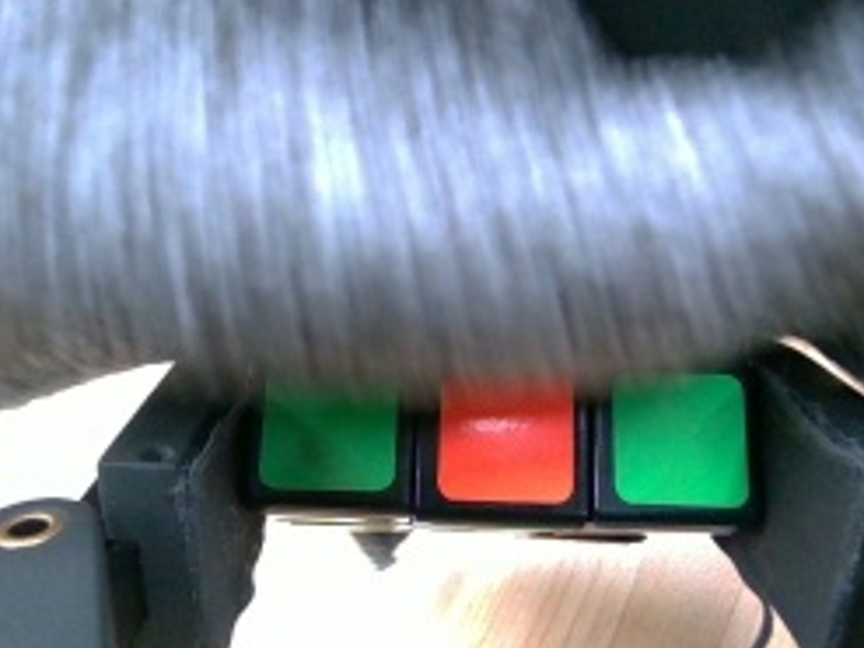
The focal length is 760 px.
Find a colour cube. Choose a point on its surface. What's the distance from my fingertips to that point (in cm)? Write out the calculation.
Where the fingertips would meet: at (473, 421), depth ≈ 11.4 cm
Colour cube: at (505, 443), depth ≈ 8.5 cm
Forward = object depth - fingertip depth = 8.5 - 11.4 = -2.9 cm
Right of the fingertips ≈ 0.1 cm
Down from the fingertips ≈ 0.1 cm
Distance = sqrt(forward^2 + right^2 + down^2) = sqrt((-2.9)^2 + 0.1^2 + 0.1^2) = 2.9 cm
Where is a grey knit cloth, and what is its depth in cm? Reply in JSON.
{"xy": [369, 162], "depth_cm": 7.6}
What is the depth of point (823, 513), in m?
0.074
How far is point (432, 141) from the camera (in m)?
0.076
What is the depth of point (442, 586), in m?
0.182
